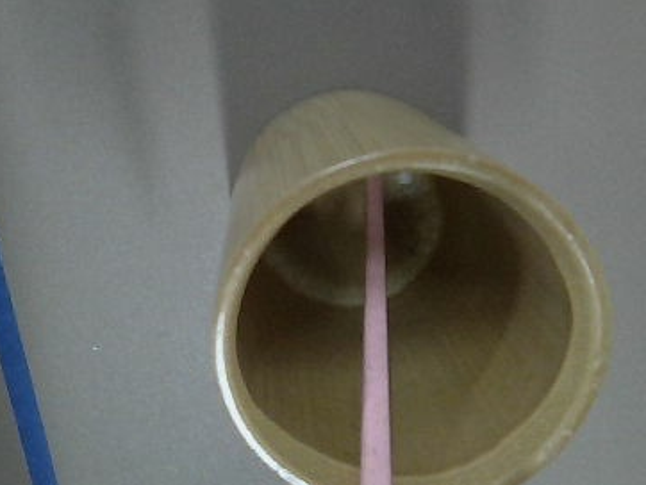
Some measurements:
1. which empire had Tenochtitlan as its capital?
The Aztec Empire
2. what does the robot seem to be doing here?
Putting a stick in a cup or taking it out
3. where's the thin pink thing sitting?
It's partly inside the tan round cup.
4. Can you tell if the salmon-pink chopstick near x=375, y=459 is closer to the camera than the spot at pixel x=496, y=350? Write 1 for yes and 0 for no.
1
5. What's the range from the camera to the spot at pixel x=215, y=93?
27.8 cm.
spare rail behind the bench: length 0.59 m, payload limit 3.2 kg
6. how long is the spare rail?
The spare rail is 0.59 m long.
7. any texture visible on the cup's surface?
Yes, it has fine wood-grain lines.
